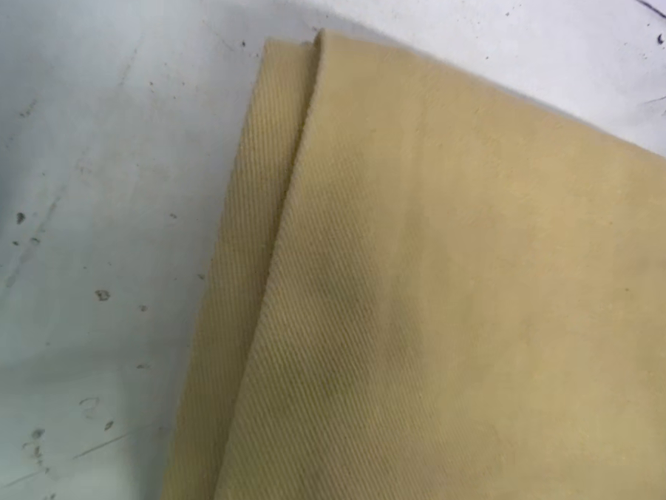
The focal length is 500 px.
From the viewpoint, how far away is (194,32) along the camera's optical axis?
0.184 metres

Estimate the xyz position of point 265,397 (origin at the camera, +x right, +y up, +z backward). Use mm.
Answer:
(-17, -35, -126)

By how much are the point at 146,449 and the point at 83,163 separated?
0.083 meters

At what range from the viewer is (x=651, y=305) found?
0.191m

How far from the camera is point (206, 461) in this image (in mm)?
127

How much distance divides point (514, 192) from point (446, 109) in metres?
0.037

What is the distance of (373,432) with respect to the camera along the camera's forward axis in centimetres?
13.1

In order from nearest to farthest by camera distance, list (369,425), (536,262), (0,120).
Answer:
(369,425), (0,120), (536,262)

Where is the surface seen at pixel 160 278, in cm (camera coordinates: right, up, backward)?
(-5.4, -0.9, -15.7)

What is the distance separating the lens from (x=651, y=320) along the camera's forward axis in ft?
0.623

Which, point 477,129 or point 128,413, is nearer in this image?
point 128,413

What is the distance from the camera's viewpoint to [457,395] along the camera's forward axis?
148 millimetres

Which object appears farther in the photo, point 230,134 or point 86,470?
point 230,134

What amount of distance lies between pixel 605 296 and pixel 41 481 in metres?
0.191

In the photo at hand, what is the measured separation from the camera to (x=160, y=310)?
0.507ft

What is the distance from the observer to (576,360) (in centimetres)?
17.2

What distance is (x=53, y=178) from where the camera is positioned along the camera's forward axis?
0.153 m

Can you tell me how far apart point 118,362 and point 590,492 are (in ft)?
0.518

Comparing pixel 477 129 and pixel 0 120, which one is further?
pixel 477 129

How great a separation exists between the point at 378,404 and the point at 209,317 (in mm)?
51

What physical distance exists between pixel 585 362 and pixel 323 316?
102mm

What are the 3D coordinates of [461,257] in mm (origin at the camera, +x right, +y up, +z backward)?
(42, -2, -160)

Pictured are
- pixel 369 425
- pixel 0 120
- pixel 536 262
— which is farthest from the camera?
pixel 536 262
